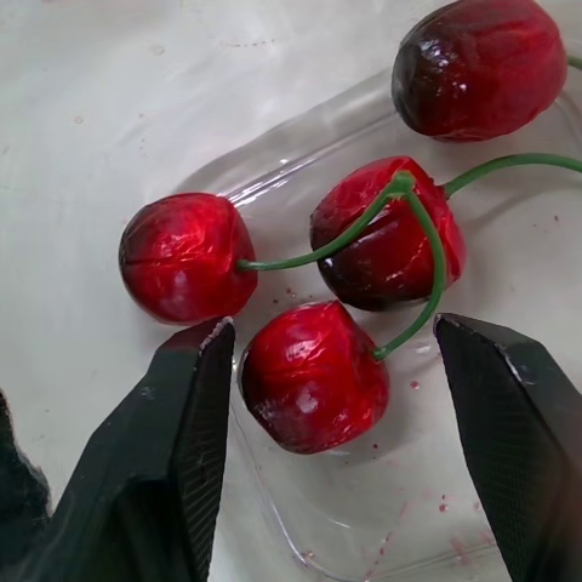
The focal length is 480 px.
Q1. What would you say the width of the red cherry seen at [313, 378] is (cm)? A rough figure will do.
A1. 3cm

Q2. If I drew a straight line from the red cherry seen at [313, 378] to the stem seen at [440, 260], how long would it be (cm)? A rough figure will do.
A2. 3cm

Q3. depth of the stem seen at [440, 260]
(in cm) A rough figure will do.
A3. 9cm

